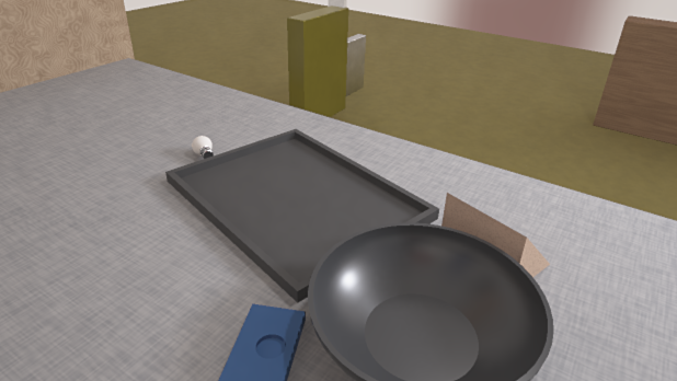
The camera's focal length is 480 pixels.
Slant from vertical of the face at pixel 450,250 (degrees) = 34
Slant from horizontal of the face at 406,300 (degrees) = 0
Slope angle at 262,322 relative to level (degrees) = 0
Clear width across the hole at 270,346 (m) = 0.022
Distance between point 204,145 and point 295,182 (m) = 0.132
